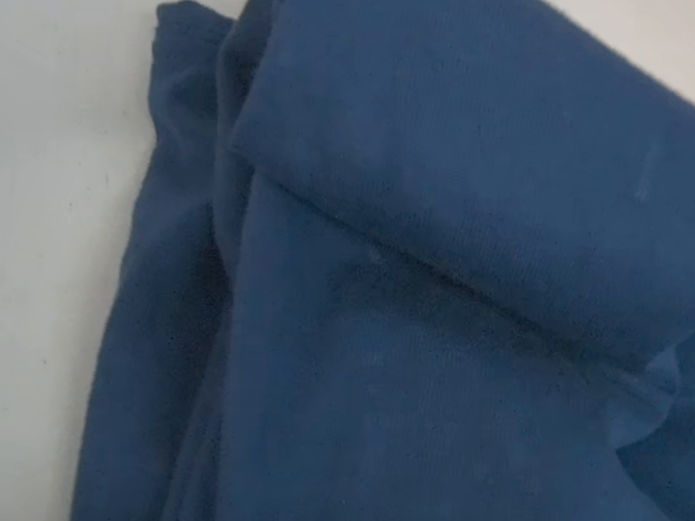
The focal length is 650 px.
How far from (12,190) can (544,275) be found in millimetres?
115

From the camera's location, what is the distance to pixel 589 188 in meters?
0.108

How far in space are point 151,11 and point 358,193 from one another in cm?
10.9

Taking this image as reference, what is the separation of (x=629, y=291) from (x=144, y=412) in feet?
0.295

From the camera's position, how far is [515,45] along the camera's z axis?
0.360 ft

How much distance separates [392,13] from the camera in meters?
0.109

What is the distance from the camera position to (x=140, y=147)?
0.549ft

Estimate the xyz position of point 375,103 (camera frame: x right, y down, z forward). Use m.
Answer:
(0.006, -0.023, 0.109)

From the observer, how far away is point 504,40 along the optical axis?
110 millimetres

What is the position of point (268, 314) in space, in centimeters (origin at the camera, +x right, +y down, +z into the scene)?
(-1.2, 0.9, 11.1)

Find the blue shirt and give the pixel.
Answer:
[465,333]

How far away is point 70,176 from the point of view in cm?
15.8

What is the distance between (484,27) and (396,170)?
2.6cm

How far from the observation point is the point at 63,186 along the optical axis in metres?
0.156

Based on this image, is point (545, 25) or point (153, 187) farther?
point (153, 187)

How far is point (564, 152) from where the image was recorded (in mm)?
108

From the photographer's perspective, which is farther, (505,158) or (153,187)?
(153,187)
